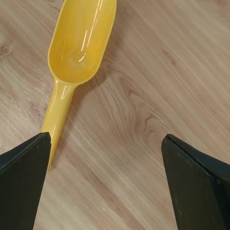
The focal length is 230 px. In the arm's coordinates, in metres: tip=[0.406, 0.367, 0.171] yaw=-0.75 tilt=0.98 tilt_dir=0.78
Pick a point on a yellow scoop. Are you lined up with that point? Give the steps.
Yellow scoop: at (81, 33)
Where the gripper would land if lowered vertically: (99, 136)
Error right in the picture: about -0.021 m
Error up in the picture: about 0.116 m
Picture right, in the arm's axes = (cos(yaw), sin(yaw)) = (cos(-0.75), sin(-0.75)) = (0.732, -0.682)
Picture up, in the arm's axes = (-sin(yaw), cos(yaw)) = (0.682, 0.732)
Move = error right * picture right + error up * picture up = -0.021 * (0.732, -0.682) + 0.116 * (0.682, 0.732) = (0.064, 0.099) m
Goal = tip + move = (0.406, 0.367) + (0.064, 0.099) = (0.470, 0.466) m
Length of the move = sqrt(0.064^2 + 0.099^2) = 0.118 m
Lined up (within 0.02 m)? 0.118 >= 0.02, so no
